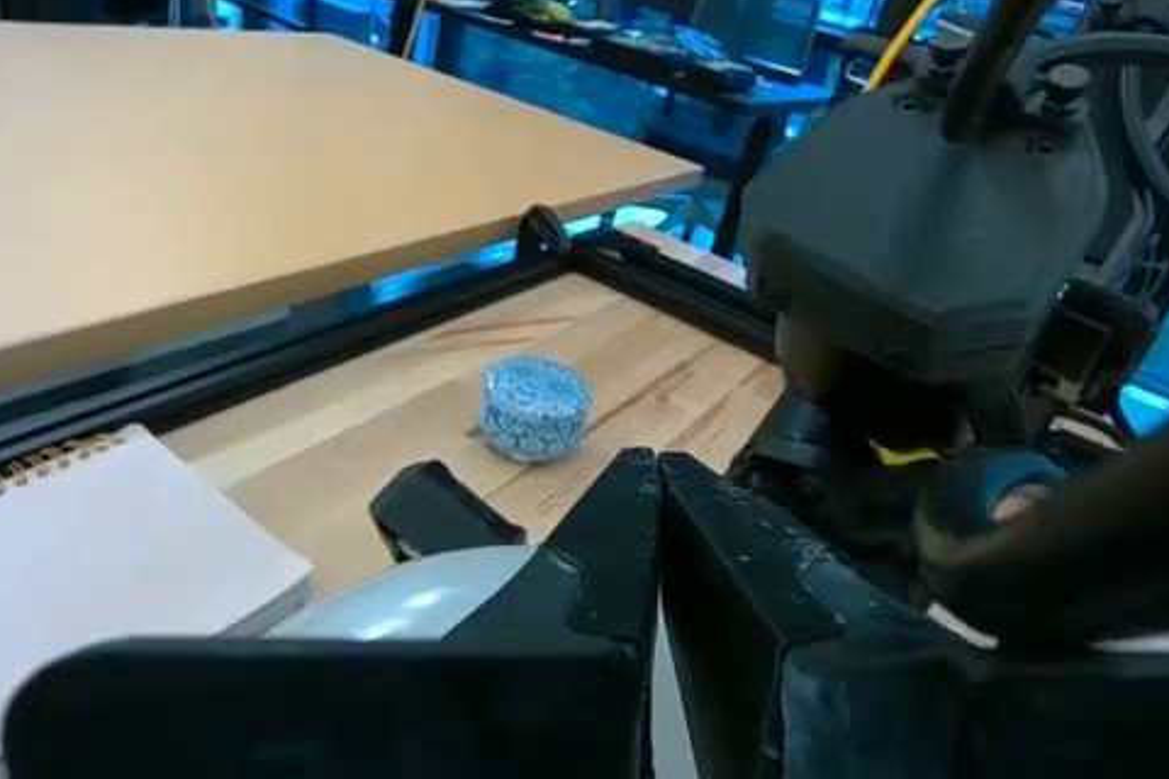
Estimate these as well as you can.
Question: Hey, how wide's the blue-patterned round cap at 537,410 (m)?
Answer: 0.061 m

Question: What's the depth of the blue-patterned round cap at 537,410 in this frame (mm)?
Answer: 423 mm

